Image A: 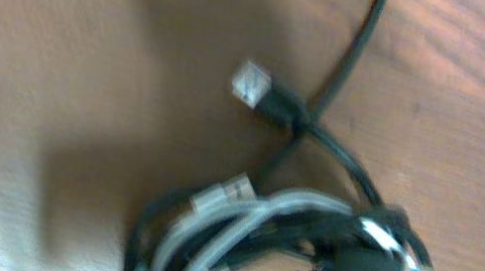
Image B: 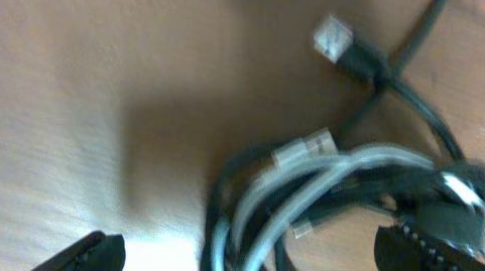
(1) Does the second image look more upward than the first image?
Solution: no
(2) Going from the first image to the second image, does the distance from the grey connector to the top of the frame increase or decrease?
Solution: decrease
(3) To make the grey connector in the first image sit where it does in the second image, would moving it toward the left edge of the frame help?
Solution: no
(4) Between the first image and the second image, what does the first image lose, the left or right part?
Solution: left
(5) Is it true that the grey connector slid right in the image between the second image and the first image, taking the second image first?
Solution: no
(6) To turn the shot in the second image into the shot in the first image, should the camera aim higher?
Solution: yes
